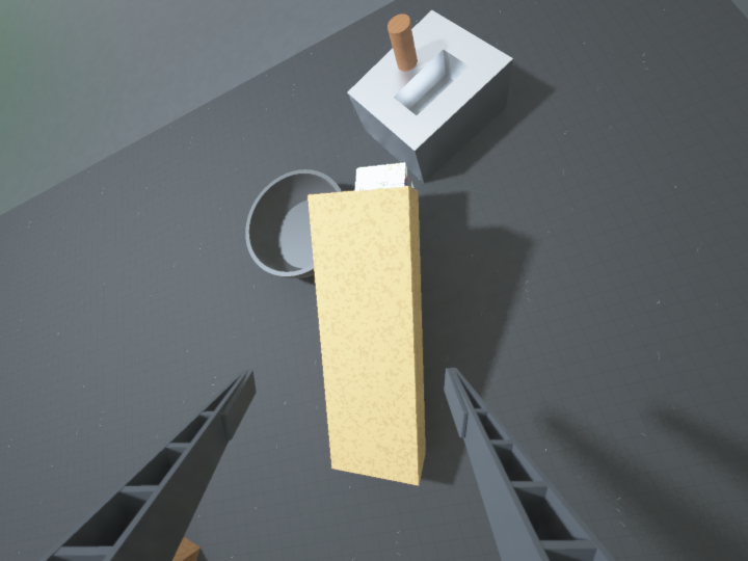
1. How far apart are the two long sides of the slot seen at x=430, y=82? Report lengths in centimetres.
3.6 cm
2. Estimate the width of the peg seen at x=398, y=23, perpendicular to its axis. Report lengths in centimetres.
2.1 cm
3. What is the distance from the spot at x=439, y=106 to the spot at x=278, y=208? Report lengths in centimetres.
21.4 cm
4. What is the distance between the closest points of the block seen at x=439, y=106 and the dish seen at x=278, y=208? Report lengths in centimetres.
7.4 cm
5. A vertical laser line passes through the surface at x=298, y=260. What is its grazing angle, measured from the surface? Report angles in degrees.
90°
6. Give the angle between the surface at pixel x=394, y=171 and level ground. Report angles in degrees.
0°
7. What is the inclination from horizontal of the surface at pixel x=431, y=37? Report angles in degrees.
0°
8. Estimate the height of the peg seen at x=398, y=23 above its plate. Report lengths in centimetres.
4.1 cm
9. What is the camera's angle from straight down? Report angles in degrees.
21°
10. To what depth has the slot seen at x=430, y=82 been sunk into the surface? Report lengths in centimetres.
3.0 cm
